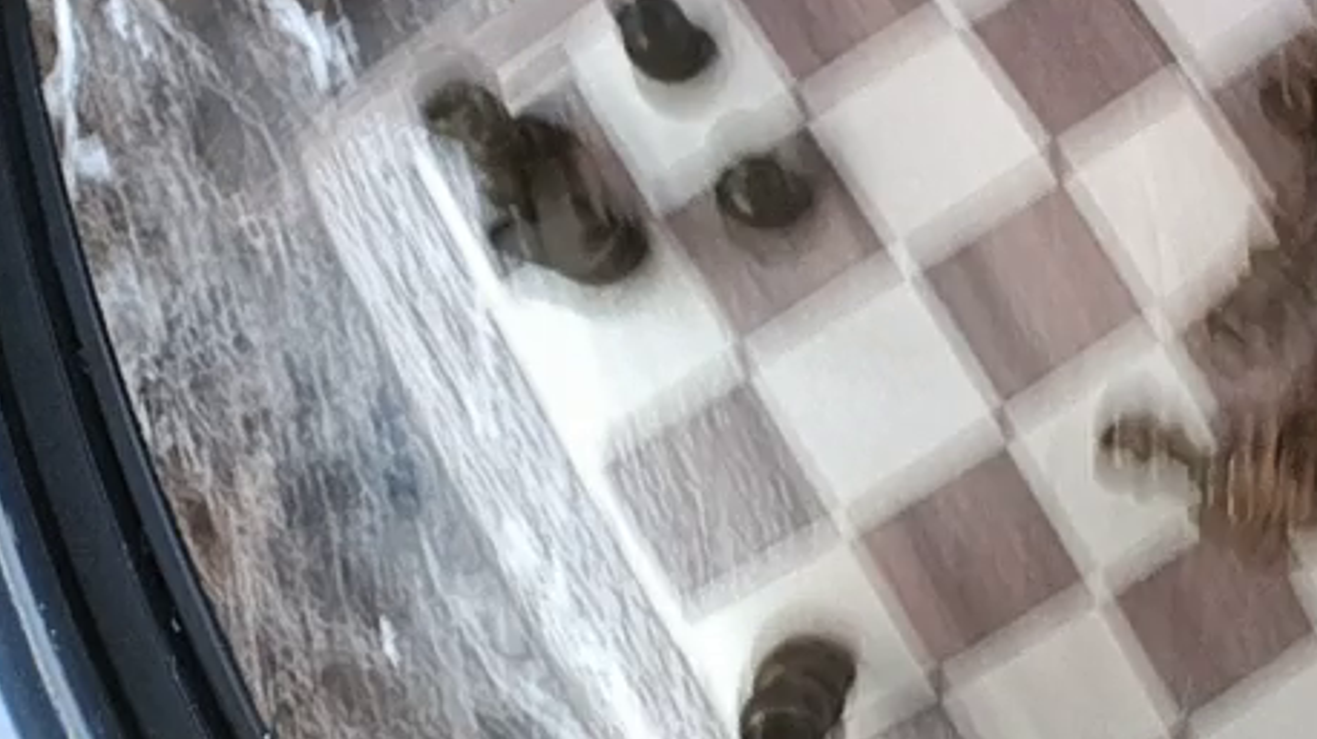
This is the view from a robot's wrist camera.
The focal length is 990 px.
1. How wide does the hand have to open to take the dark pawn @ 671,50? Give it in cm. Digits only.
1.1
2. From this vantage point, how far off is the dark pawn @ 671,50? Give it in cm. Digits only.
15.4
